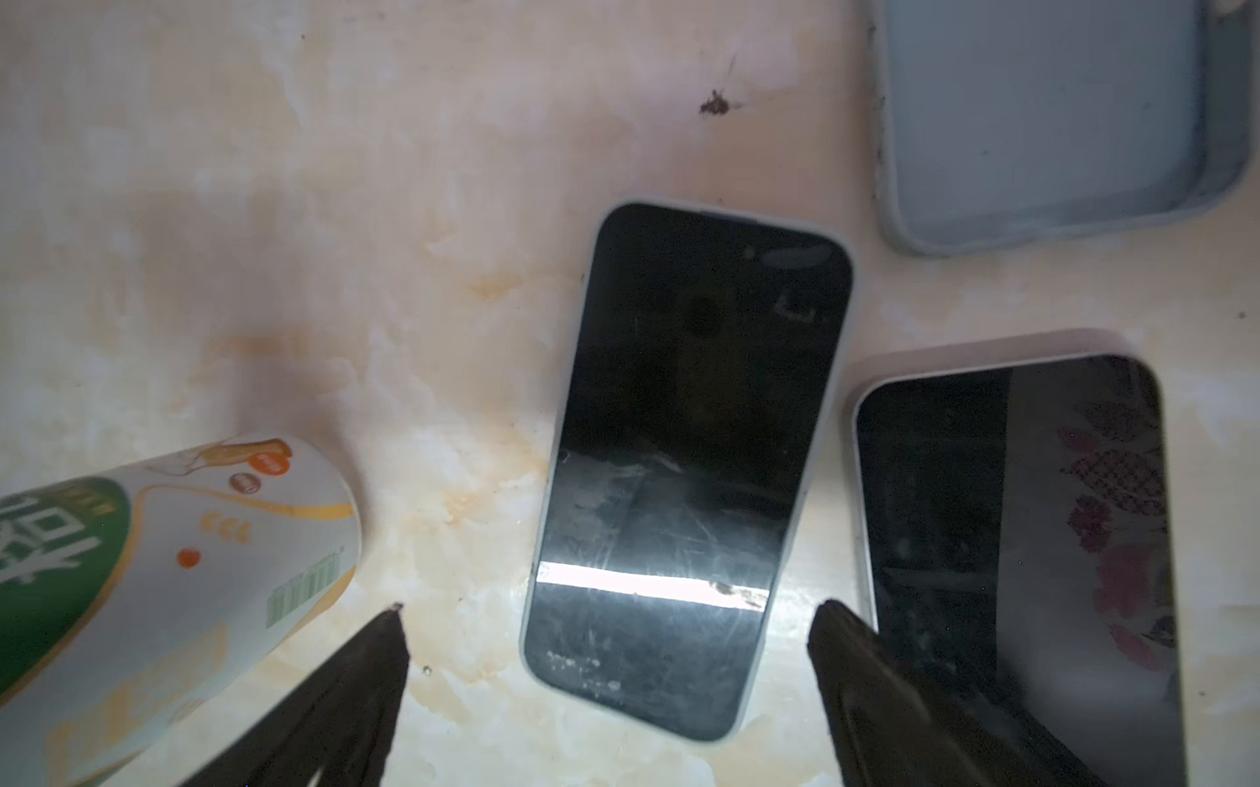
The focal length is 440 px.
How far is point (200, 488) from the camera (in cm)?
11.9
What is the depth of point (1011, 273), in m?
0.117
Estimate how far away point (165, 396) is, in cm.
17.7
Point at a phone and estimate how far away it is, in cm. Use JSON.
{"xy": [702, 381], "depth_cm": 12.6}
